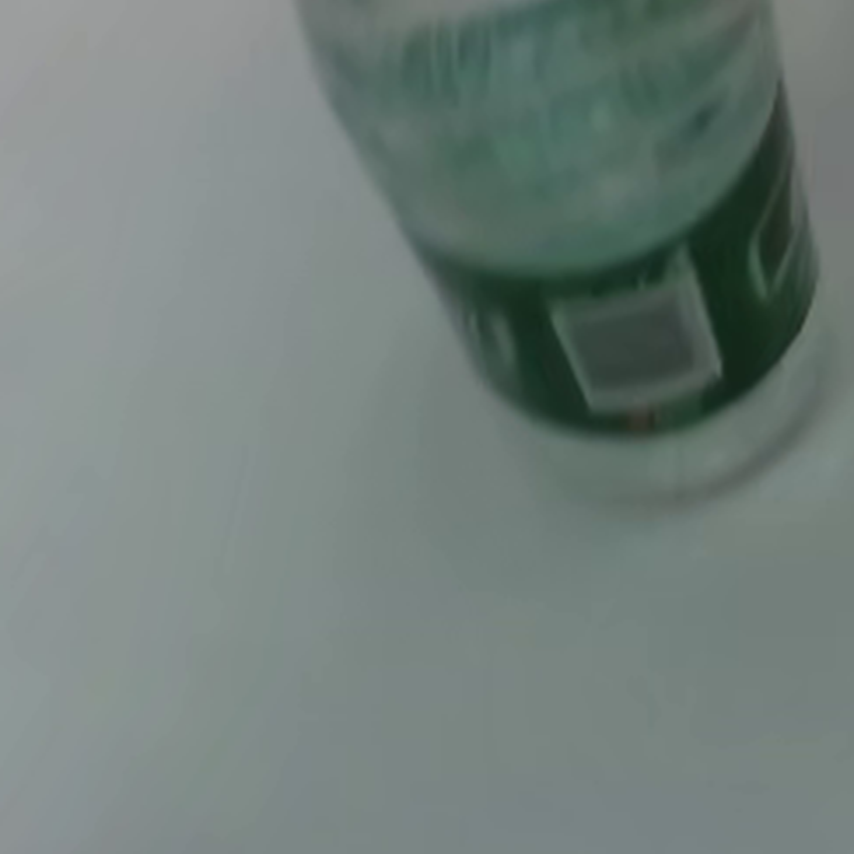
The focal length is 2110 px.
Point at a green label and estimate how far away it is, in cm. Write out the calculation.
Pixel: (642, 348)
Edges: (480, 370), (809, 231)
Span in pixels = √((809 − 480)² + (370 − 231)²) = 357 px
Actual span ≈ 5.3 cm
Depth = focal length × actual span / span in pixels = 2110 × 5.3 / 357 = 31.3 cm
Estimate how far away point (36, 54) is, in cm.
42.5
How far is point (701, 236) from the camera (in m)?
0.286
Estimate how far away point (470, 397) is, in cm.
37.2
